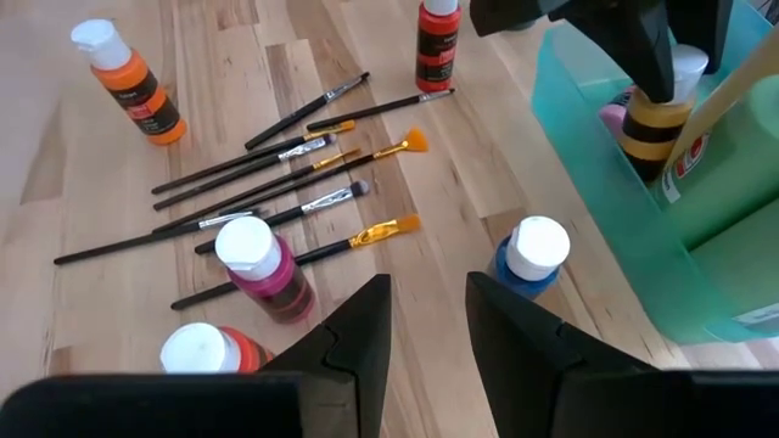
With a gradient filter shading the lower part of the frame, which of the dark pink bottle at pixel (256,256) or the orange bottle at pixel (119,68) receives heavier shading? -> the dark pink bottle
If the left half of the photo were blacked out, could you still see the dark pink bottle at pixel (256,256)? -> no
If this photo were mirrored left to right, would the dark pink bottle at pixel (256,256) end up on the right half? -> yes
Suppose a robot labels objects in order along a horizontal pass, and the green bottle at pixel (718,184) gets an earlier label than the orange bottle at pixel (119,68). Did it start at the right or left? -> right
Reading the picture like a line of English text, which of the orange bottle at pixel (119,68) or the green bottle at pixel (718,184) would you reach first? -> the orange bottle
